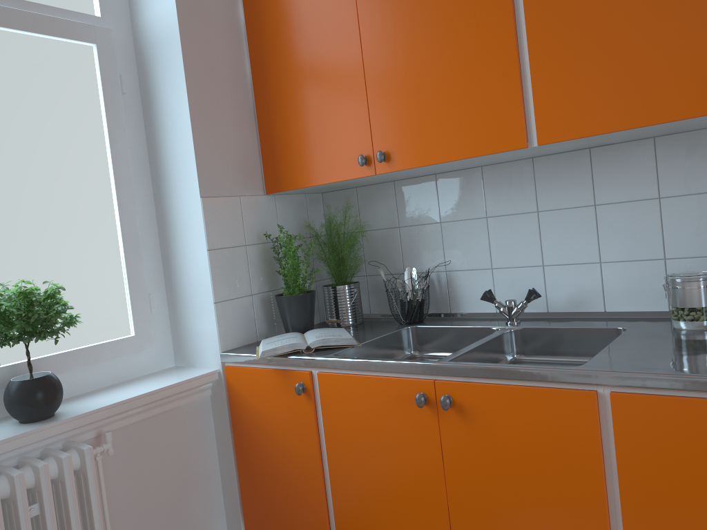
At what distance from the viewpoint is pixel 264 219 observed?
2371 millimetres

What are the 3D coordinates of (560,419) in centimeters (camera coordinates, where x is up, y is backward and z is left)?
(-38, -143, -53)

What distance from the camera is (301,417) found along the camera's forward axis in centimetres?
195

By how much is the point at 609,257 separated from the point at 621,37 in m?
0.71

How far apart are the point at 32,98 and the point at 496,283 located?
5.51 ft

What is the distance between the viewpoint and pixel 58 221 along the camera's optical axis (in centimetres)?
199

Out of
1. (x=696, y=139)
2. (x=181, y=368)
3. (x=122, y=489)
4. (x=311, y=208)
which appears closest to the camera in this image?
(x=696, y=139)

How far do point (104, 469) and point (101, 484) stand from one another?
0.09 meters

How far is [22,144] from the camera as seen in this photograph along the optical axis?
192 cm

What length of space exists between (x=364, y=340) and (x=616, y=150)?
1.00m

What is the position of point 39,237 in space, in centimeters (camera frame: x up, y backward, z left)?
(6, -194, 94)

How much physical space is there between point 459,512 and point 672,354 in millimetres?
672

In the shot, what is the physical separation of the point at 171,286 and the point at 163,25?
938mm

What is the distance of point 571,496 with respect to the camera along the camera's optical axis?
1.44 meters

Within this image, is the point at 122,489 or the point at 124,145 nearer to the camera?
the point at 122,489

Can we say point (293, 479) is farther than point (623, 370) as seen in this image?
Yes

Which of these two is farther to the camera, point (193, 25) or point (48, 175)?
point (193, 25)

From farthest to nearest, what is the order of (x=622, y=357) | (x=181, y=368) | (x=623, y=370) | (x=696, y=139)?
(x=181, y=368) > (x=696, y=139) > (x=622, y=357) > (x=623, y=370)

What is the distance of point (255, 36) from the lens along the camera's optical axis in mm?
2314

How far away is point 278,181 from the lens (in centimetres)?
232

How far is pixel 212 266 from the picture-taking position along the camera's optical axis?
215cm

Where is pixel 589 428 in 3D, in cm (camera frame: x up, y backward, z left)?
(-39, -139, -58)

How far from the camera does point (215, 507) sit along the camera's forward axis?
2205 mm
